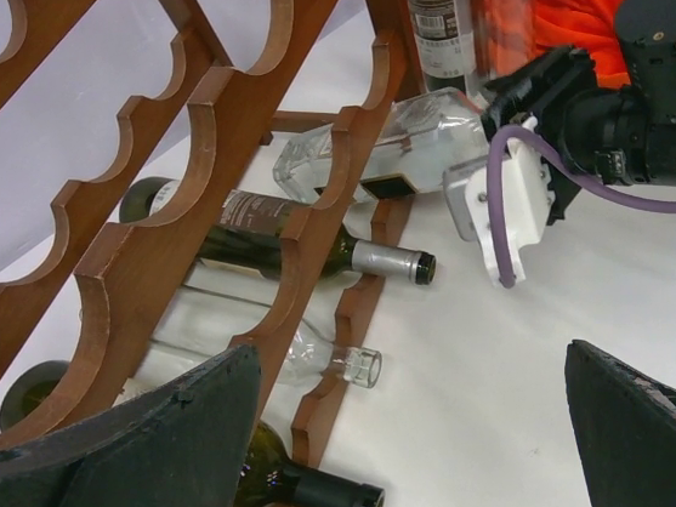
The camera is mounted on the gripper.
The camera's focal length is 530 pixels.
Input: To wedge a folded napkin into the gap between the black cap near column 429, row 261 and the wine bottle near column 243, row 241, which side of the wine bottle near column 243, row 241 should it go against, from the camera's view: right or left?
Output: Right.
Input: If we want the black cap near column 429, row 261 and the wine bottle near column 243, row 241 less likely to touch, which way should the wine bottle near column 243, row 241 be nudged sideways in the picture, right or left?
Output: Left.
